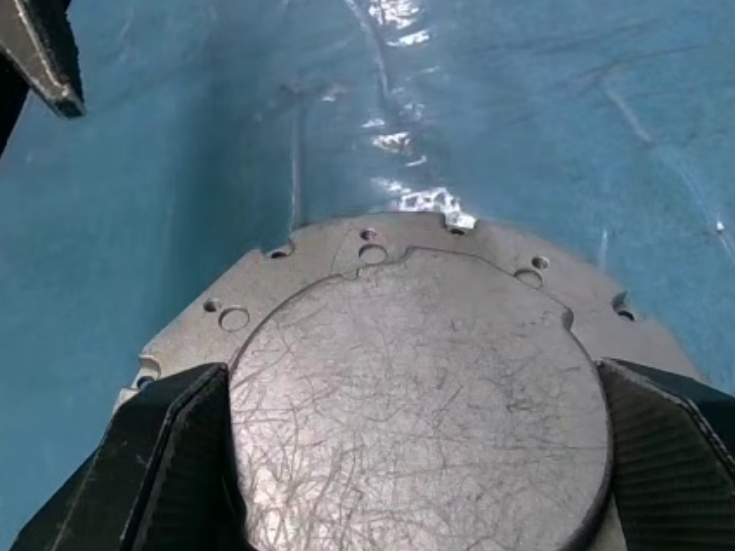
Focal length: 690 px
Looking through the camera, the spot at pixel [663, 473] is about 82 mm away.
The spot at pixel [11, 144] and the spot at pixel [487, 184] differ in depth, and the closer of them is the spot at pixel [487, 184].
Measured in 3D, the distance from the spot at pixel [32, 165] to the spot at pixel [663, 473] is 275 mm.
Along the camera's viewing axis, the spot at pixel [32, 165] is 282 mm out.
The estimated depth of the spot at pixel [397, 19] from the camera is 293 mm.
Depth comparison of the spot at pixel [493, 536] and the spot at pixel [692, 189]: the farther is the spot at pixel [692, 189].
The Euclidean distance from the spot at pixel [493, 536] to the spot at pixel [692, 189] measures 145 mm.
